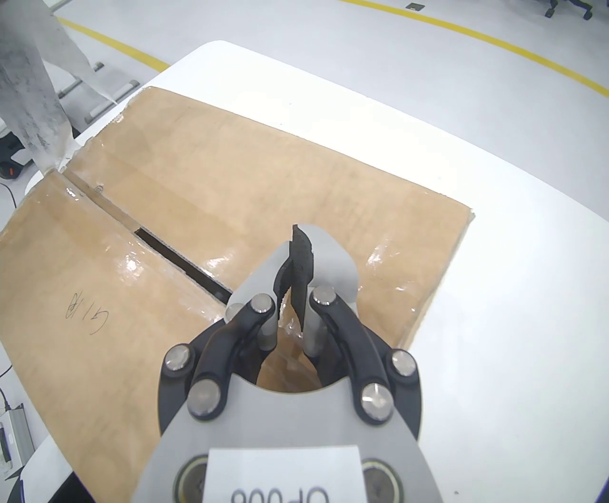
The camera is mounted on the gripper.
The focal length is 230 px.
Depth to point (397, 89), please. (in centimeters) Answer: Approximately 123.2 centimeters.
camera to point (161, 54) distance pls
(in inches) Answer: It's roughly 68.4 inches from the lens.
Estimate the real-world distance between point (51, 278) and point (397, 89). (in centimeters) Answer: Around 158.8 centimeters.
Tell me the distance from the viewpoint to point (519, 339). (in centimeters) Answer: Its depth is about 22.7 centimeters.
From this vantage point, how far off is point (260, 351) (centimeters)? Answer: Roughly 8.3 centimeters from the viewpoint.
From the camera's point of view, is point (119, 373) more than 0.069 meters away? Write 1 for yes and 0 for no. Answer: 1
